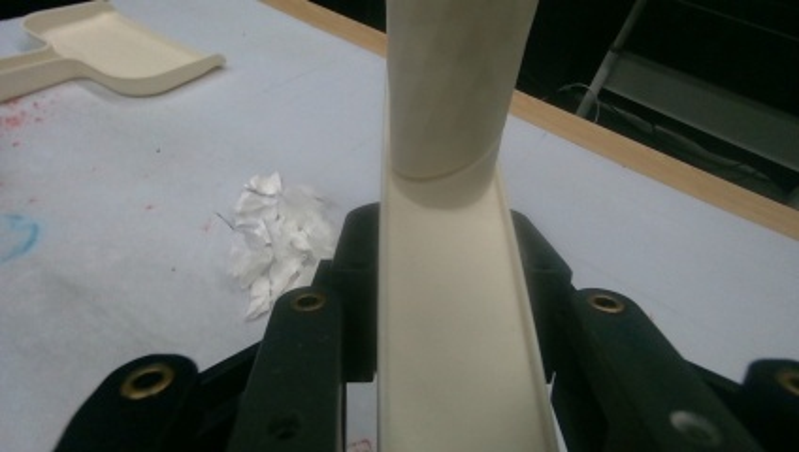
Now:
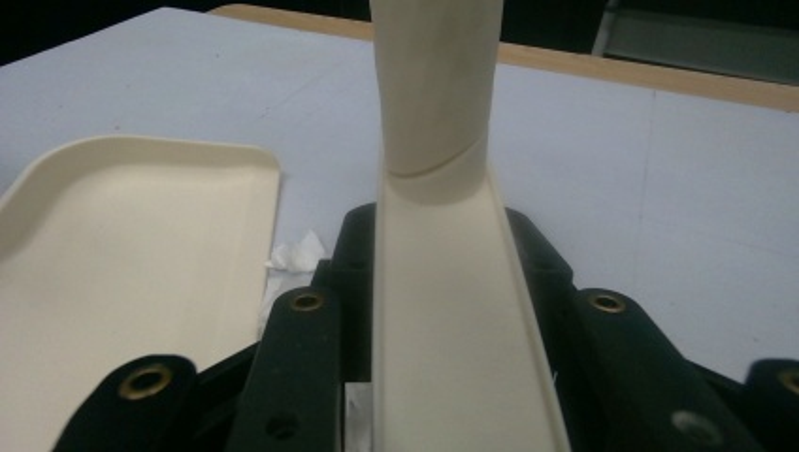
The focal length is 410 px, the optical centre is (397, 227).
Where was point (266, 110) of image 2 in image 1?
[271, 87]
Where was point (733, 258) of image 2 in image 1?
hidden
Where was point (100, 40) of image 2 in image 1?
[157, 1]
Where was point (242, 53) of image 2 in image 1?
[263, 37]
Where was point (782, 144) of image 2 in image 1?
[605, 185]
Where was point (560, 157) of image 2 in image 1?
hidden
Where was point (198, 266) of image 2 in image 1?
[205, 179]
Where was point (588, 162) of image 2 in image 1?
hidden
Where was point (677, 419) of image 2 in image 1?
on the gripper
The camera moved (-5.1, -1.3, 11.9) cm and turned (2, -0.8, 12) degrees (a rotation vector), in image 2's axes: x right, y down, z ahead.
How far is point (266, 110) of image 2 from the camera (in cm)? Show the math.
In image 1: (271, 87)
Lens distortion: small
Corrected for the turn = (271, 87) rotated by (-2, 0.8, -12) degrees = (254, 131)
Shift in y = 131 - 110 = 21 px
Pixels from centre = 131 - 227 = -96 px
Depth = (focal length × move down - pixels from centre × move ahead) / shift = (410 × (-1.3) - (-96) × 11.9) / 21 = (-533 - (-1142.4)) / 21 = 609.4 / 21 = 29.0 cm
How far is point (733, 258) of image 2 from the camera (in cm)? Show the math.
In image 1: hidden, so can't triangulate
Depth by eye ≈ 18.0 cm
